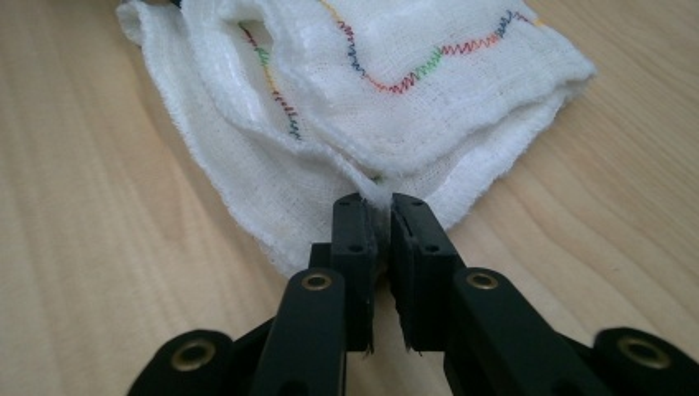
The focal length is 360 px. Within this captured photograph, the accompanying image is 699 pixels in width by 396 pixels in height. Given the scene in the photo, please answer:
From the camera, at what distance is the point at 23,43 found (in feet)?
0.466

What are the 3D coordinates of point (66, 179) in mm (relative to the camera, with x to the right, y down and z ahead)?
(-94, -7, 118)

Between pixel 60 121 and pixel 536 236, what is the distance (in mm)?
174

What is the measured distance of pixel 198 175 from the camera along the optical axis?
0.369 feet

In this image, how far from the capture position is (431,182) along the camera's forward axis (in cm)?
11.0

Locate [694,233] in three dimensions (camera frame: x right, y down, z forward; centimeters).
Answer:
(12.6, 1.2, 12.9)

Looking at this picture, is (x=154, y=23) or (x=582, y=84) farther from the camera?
(x=582, y=84)

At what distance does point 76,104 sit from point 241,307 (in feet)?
0.327

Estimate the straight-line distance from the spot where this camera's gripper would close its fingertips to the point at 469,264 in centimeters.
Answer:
3.3

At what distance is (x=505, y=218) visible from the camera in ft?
0.411

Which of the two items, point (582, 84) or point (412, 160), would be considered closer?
point (412, 160)

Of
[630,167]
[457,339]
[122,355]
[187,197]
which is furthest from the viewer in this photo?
[630,167]

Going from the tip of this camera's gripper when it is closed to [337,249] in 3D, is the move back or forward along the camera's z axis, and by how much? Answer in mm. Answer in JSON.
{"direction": "back", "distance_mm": 38}

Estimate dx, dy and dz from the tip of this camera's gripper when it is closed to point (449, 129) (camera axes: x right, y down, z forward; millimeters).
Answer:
(24, -31, 3)

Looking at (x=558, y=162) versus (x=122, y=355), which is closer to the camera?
(x=122, y=355)

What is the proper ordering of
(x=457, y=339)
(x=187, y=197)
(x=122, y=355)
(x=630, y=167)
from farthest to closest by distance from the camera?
1. (x=630, y=167)
2. (x=187, y=197)
3. (x=122, y=355)
4. (x=457, y=339)

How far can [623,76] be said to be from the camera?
16.2cm

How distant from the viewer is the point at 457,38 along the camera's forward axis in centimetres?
13.5

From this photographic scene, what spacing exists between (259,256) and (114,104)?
8.7 cm

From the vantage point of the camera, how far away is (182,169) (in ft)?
0.399

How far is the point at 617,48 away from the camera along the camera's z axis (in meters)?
0.170

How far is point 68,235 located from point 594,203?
0.588 ft

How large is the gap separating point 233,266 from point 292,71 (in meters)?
0.064

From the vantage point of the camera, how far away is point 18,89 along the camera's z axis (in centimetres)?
13.2

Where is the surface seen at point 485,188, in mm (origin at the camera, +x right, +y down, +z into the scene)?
(44, -3, 115)

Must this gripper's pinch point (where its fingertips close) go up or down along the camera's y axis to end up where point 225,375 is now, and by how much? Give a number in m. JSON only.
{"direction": "down", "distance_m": 0.018}

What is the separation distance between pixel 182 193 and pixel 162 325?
0.042 metres
